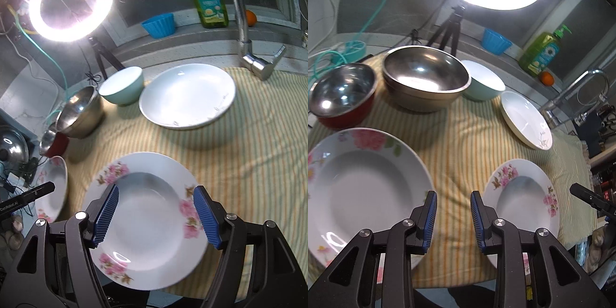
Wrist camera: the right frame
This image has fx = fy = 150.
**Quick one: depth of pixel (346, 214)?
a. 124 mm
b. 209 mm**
a

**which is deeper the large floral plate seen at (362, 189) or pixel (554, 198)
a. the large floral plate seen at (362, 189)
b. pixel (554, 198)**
b

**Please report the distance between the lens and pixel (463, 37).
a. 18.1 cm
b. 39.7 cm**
b

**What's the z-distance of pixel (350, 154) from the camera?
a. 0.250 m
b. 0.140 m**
b

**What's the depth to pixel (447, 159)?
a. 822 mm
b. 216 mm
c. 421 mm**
b

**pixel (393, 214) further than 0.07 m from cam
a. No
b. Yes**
b

